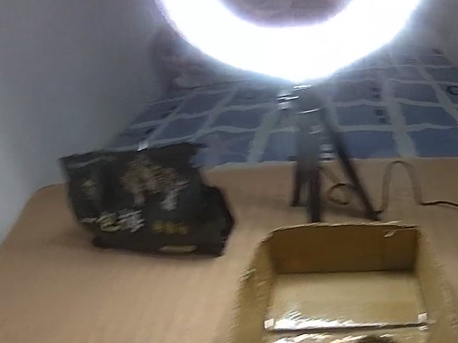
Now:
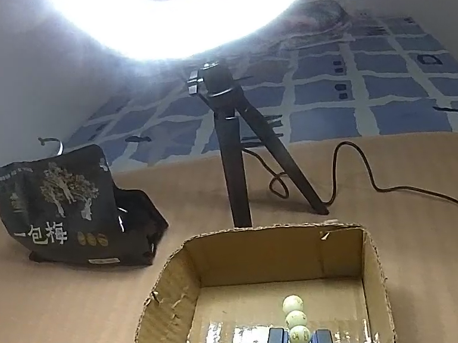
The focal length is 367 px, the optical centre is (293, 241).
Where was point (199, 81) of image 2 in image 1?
[292, 98]
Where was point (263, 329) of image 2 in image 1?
[332, 308]
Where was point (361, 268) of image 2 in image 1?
[413, 263]
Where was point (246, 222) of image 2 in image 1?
[320, 220]
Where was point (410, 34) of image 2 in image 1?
[438, 65]
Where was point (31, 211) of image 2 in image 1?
[105, 199]
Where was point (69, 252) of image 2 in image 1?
[139, 239]
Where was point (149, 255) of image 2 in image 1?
[220, 246]
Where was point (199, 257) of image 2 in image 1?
[280, 246]
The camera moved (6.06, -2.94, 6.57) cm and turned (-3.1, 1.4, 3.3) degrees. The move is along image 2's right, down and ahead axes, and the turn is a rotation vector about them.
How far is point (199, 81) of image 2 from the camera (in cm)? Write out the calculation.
Same point in image 1: (292, 98)
Lens distortion: too large to triangulate
Depth by eye ≈ 29.3 cm
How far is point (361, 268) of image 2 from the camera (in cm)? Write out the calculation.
Same point in image 1: (413, 263)
Lens distortion: too large to triangulate
Depth by eye ≈ 32.1 cm
